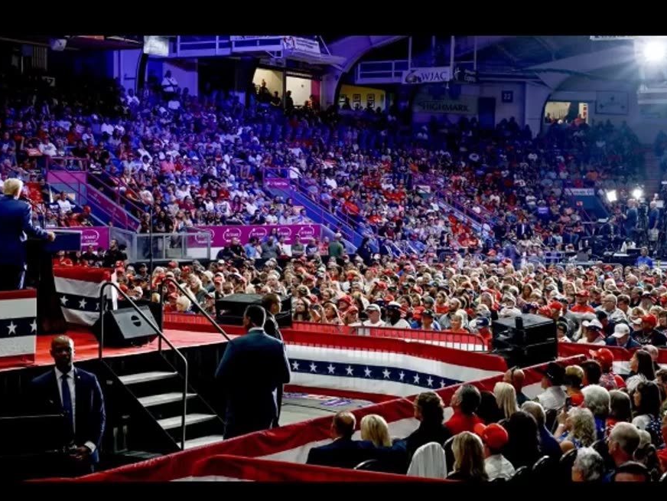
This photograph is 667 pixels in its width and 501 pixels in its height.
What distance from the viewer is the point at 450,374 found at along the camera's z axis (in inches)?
493

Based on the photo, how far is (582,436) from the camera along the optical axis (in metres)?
7.50

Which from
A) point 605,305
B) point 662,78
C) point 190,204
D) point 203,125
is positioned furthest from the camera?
point 662,78

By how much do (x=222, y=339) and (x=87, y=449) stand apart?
417 cm

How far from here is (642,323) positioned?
41.4 feet

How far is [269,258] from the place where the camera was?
84.9 ft

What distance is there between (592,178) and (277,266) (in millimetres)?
22503

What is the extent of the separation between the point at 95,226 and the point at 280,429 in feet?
55.0

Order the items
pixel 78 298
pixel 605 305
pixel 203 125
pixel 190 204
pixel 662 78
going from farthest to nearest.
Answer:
pixel 662 78
pixel 203 125
pixel 190 204
pixel 605 305
pixel 78 298

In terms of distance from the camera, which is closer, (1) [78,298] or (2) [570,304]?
(1) [78,298]

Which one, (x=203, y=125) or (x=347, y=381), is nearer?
(x=347, y=381)

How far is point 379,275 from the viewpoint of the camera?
20.3 metres

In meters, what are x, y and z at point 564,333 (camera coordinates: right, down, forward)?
(2.82, 1.02, 13.53)

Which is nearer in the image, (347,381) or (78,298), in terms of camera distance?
(78,298)

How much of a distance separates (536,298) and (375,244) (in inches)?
586

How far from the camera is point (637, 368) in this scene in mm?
9513

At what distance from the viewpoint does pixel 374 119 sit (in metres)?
42.2

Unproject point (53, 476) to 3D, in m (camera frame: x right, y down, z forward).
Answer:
(-1.86, 1.50, 7.49)

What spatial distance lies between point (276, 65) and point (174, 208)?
49.8 feet

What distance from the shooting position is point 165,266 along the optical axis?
21076 mm

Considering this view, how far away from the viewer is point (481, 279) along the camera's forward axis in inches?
786

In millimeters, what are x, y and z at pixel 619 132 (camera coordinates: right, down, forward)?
(11590, -4786, 44735)

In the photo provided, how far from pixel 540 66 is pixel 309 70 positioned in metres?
9.33
